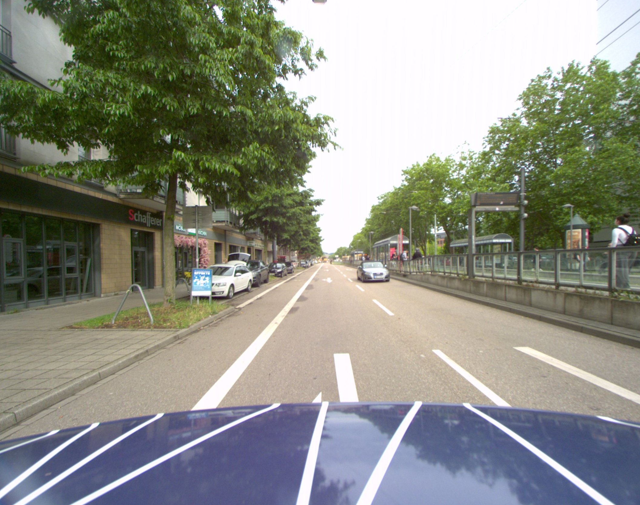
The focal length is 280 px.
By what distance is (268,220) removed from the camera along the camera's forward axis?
20.8 m

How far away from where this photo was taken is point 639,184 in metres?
24.1

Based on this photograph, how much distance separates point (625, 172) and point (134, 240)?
38.0 metres

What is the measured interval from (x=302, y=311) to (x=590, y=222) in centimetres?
3112

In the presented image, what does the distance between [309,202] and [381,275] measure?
34.4 feet

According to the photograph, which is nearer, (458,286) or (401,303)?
(401,303)

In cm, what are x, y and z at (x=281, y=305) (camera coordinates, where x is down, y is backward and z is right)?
(205, -1060, -150)

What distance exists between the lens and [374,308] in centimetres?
919

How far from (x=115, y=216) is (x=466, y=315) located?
13769 millimetres

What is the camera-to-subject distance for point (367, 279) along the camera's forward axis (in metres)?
18.0

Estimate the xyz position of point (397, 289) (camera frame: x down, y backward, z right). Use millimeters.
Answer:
(1946, -14317, 4059)

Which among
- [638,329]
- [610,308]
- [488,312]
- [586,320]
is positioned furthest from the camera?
[488,312]

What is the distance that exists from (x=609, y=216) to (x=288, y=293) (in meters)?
33.2

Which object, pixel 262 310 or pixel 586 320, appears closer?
pixel 586 320

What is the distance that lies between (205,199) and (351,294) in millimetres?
7397

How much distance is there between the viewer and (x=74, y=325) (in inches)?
281

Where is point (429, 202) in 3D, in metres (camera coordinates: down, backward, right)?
(-7.29, -40.34, 16.02)

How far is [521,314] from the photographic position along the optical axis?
6.79 m

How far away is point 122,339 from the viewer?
5855 millimetres

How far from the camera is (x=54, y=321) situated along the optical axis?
7.57m

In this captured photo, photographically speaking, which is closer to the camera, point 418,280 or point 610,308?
point 610,308

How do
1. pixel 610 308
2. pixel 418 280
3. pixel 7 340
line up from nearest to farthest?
pixel 610 308 → pixel 7 340 → pixel 418 280

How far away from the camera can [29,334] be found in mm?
6243
